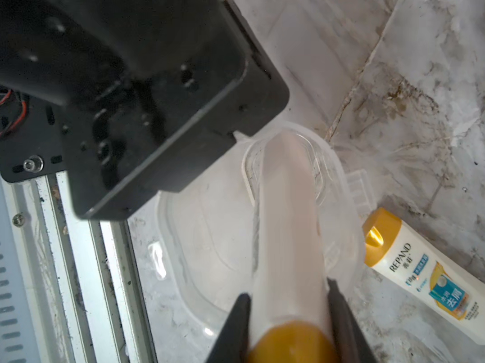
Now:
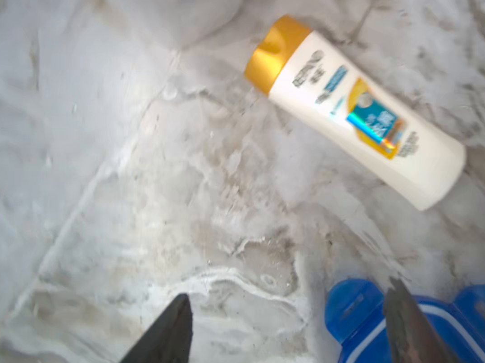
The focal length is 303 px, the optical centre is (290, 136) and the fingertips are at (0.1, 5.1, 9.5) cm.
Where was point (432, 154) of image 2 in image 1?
out of view
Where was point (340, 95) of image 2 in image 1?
[424, 277]
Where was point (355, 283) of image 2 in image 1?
out of view
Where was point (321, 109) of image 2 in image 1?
[411, 286]
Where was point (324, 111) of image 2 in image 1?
[413, 288]
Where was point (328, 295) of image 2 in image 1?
out of view
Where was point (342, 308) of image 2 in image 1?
out of view
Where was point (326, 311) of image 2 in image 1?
out of view
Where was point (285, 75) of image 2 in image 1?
[385, 261]
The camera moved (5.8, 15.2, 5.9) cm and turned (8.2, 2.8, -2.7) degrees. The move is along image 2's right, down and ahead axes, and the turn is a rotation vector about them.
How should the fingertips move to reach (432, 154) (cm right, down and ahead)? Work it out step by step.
Same point in image 1: out of view, so can't triangulate
Depth ≈ 14.9 cm
Right of the camera = (x − centre x) × depth ÷ focal length = (432 − 290) × 14.9 ÷ 303 = 7.0 cm
Down from the camera = (y − centre y) × depth ÷ focal length = (154 − 136) × 14.9 ÷ 303 = 0.9 cm
From the fingertips = (right, down, depth) − fingertips = (7.0, 0.9, 14.9) − (0.1, 5.1, 9.5) = (6.9, -4.2, 5.4) cm
Between the fingers? no
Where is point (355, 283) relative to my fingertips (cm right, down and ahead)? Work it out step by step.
Same point in image 1: out of view, so can't triangulate
Depth ≈ 16.0 cm
Right of the camera ≈ 3.4 cm
Down from the camera ≈ 7.2 cm
From the fingertips = (right, down, depth) − fingertips = (3.4, 7.2, 16.0) − (0.1, 5.1, 9.5) = (3.3, 2.1, 6.5) cm
Between the fingers? no
